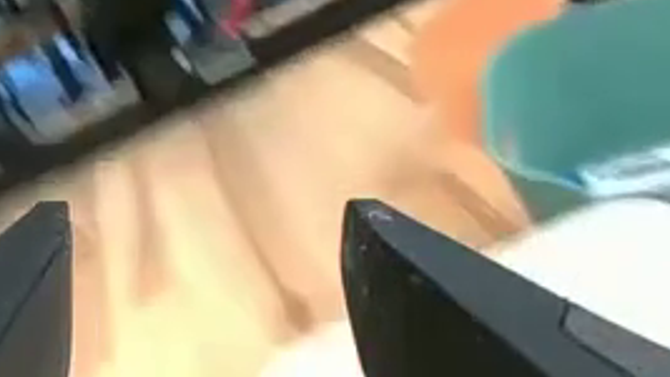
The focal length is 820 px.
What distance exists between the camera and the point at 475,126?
50.6cm

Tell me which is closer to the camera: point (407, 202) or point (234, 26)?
point (407, 202)

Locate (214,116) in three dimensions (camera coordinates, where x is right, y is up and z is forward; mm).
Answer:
(-109, 64, 734)

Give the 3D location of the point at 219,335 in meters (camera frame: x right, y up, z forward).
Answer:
(-0.063, -0.078, 0.444)

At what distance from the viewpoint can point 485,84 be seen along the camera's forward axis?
393mm

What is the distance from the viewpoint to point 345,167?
556mm

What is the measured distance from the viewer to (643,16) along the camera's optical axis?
41.1cm

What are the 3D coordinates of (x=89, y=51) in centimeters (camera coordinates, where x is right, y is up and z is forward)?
(-22.3, 12.4, 71.6)

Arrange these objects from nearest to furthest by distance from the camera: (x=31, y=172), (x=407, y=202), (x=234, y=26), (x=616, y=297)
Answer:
(x=616, y=297), (x=407, y=202), (x=31, y=172), (x=234, y=26)

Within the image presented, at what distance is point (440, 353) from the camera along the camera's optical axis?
8.6cm

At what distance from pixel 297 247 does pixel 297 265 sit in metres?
0.02

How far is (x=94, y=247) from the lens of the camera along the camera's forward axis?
59.6cm

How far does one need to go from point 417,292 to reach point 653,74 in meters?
0.36

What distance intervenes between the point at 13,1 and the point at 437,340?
0.54 meters

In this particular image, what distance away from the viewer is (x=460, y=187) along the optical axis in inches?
19.05

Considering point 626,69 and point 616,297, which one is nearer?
point 616,297

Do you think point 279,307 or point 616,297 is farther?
point 279,307

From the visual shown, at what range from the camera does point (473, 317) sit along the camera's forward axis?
0.261ft

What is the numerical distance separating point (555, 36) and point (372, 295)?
344 millimetres

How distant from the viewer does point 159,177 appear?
66.1 cm

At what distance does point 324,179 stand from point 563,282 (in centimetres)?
28.2

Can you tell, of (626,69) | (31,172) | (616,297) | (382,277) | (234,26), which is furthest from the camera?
(234,26)

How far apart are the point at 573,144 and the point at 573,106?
0.73 inches
